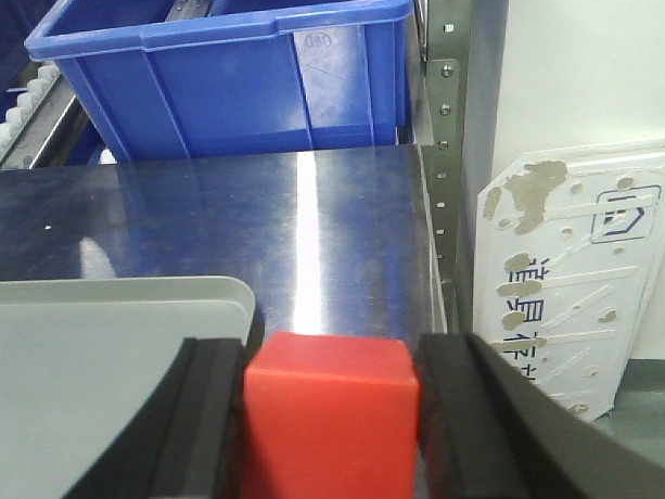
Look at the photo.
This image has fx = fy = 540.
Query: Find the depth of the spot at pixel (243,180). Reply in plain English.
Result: The spot at pixel (243,180) sits 518 mm from the camera.
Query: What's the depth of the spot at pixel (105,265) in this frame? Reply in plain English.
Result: The depth of the spot at pixel (105,265) is 450 mm.
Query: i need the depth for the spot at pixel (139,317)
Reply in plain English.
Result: Judging by eye, the spot at pixel (139,317) is 394 mm from the camera.
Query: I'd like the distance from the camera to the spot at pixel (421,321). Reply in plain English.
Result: In camera coordinates, the spot at pixel (421,321) has a depth of 364 mm.
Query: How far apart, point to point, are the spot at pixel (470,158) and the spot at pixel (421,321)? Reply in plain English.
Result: The straight-line distance between the spot at pixel (470,158) and the spot at pixel (421,321) is 537 mm.
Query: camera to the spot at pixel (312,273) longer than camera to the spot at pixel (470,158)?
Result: Nope.
